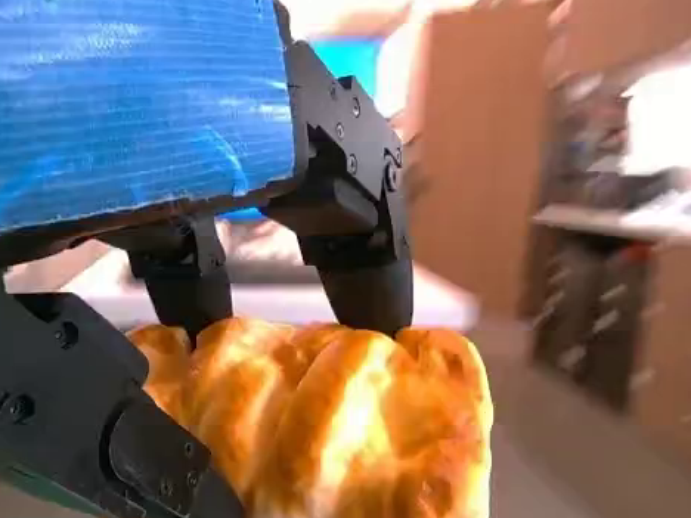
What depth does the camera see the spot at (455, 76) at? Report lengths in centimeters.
317.7 cm

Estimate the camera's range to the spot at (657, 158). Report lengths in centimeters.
267.6 cm

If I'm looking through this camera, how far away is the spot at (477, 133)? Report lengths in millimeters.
3157 mm

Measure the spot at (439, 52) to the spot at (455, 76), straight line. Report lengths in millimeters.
157 mm

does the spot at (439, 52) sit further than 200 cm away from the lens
yes

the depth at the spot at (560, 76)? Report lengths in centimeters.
301.0 cm

